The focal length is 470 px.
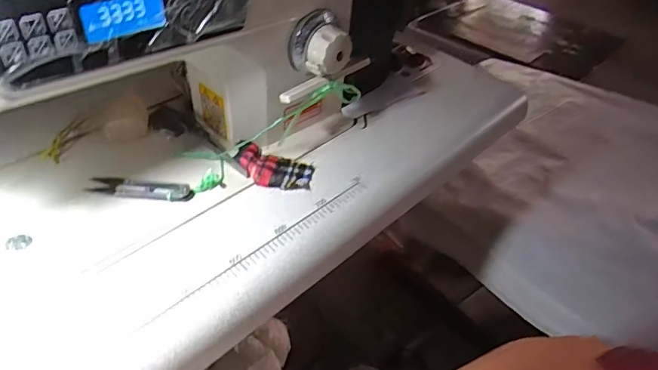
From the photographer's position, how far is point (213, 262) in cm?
39.5

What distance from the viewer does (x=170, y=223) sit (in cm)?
42.2

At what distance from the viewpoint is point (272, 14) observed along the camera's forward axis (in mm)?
415

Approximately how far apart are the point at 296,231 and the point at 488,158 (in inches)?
16.91

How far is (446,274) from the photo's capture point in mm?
1060

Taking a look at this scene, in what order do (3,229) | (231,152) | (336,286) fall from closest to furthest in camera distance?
1. (3,229)
2. (231,152)
3. (336,286)

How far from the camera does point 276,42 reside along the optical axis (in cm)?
43.8

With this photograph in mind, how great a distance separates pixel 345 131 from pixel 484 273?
276mm

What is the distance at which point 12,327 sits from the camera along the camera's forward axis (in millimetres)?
340

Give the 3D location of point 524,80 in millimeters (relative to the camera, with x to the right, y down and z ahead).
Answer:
(399, -214, 969)

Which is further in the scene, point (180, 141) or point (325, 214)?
point (180, 141)

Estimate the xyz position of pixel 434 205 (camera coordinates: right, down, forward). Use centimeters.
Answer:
(14.6, 2.8, 65.8)

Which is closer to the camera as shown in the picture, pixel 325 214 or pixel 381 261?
pixel 325 214

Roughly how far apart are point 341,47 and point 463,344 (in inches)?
26.73

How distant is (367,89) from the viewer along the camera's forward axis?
0.559m

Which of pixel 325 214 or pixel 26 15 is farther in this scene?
pixel 325 214

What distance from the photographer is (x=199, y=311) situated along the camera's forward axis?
36.2cm

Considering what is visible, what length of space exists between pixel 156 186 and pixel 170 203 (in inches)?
1.01

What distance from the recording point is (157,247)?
40.7 cm

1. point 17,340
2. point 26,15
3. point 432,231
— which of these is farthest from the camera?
point 432,231

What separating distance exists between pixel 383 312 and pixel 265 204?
667 mm

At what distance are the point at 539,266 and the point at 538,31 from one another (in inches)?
47.31

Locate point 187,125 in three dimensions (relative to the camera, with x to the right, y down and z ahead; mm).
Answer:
(-152, -64, 510)
